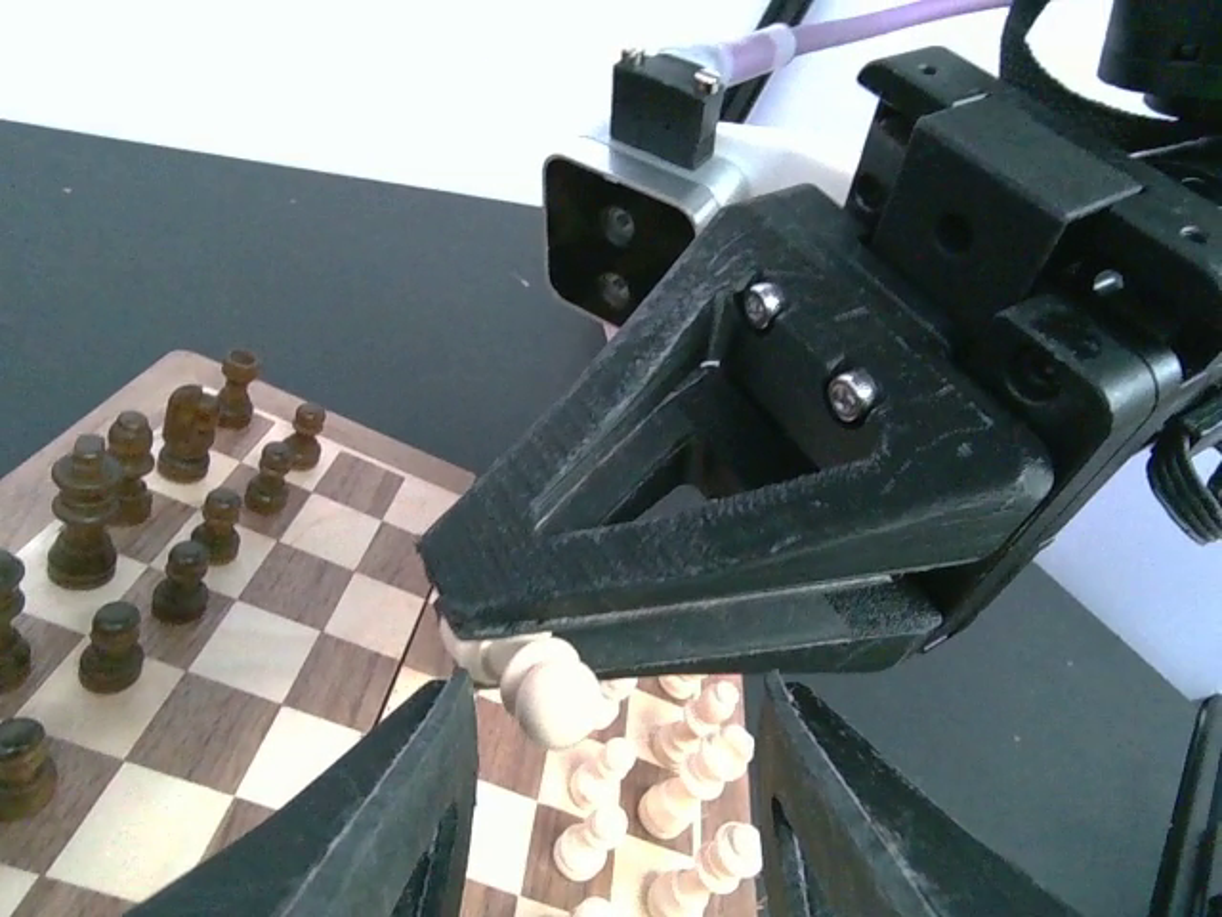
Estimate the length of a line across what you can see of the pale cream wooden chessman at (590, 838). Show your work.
Physical size ≈ 1.4 cm
Endpoints: (575, 823), (608, 857)
Size in pixels = √((608 − 575)² + (857 − 823)²) = 47 px
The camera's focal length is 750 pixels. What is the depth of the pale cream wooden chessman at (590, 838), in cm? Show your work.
Depth = focal length × physical size ÷ size in pixels = 750 × 1.4 ÷ 47 = 22.3 cm
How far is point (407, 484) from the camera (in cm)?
32.9
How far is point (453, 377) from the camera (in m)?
0.453
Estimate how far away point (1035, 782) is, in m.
0.420
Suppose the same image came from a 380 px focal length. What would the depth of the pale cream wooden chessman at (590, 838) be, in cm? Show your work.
Depth = focal length × physical size ÷ size in pixels = 380 × 1.4 ÷ 47 = 11.3 cm
